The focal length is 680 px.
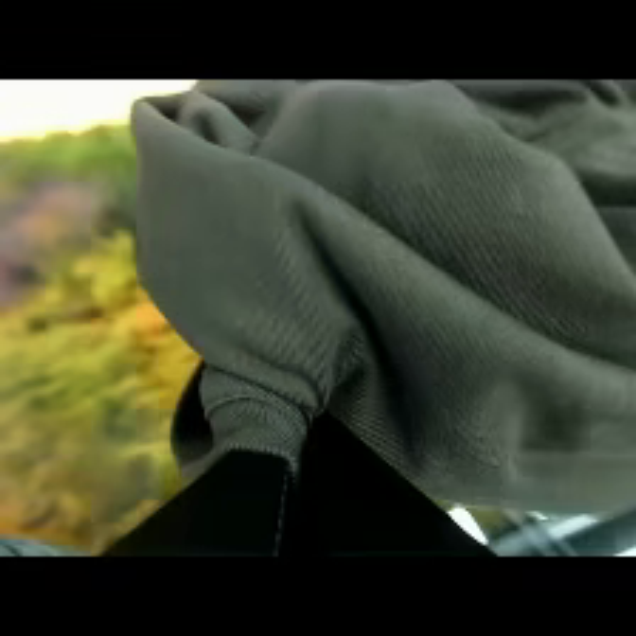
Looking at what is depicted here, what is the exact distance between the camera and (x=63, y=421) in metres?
0.240

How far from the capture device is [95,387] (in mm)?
239

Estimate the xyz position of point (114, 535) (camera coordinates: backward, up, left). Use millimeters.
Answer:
(-256, -77, 68)

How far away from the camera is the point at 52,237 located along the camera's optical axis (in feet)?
0.735

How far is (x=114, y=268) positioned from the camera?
9.04 inches

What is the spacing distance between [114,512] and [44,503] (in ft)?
0.083

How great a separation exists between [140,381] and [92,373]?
0.017m

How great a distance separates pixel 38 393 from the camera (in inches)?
9.27

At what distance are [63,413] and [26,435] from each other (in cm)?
1.5

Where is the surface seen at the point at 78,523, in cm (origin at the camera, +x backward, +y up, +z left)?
(-25.1, -7.2, 8.0)

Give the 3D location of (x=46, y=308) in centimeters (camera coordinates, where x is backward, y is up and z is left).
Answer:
(-22.9, 0.7, 8.4)

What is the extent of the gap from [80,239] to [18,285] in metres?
0.025

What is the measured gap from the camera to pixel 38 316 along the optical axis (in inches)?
9.01

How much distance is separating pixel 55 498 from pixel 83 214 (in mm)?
103

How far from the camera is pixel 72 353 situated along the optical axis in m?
0.234

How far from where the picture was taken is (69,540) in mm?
252

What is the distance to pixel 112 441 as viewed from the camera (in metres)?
0.245

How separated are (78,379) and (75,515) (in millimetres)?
53
